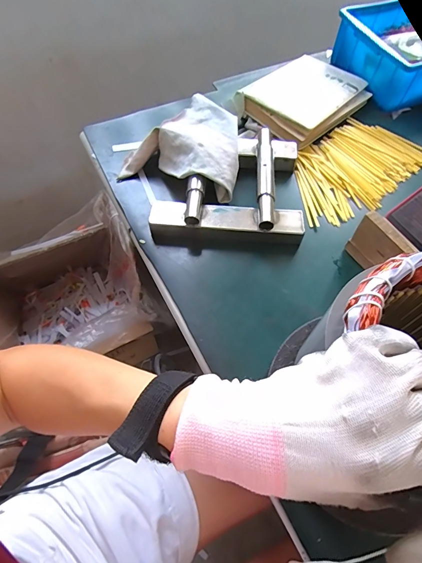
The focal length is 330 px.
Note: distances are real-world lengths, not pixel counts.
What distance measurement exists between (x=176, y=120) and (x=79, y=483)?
0.519 meters

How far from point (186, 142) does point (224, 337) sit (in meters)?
0.265

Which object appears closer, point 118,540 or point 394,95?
point 118,540

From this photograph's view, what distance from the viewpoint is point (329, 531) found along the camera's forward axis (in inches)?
11.02

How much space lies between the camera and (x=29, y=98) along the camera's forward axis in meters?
0.892

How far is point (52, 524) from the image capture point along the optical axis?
387mm

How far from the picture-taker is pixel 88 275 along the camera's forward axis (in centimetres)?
107.5

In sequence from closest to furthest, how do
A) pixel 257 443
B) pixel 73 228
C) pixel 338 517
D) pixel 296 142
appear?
pixel 257 443 < pixel 338 517 < pixel 296 142 < pixel 73 228

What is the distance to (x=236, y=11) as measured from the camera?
980mm

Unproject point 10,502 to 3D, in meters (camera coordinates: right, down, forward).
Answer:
(-0.247, 0.272, 0.409)

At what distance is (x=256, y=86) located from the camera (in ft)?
1.771

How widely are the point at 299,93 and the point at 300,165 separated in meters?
0.141

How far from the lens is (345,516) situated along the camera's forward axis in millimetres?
276

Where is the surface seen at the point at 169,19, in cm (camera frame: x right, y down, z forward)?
(-11.8, -74.3, 94.3)

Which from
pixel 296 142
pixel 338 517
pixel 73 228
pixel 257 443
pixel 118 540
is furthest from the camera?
pixel 73 228

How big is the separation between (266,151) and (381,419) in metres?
0.397

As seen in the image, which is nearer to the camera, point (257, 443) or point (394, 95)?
point (257, 443)

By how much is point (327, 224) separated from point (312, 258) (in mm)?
64

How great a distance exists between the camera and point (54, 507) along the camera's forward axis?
407 millimetres

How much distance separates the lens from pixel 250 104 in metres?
0.536

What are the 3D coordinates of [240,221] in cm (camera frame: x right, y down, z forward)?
(3.8, -7.8, 42.9)

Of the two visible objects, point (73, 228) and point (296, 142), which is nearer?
point (296, 142)

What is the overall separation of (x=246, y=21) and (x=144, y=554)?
1.293 meters
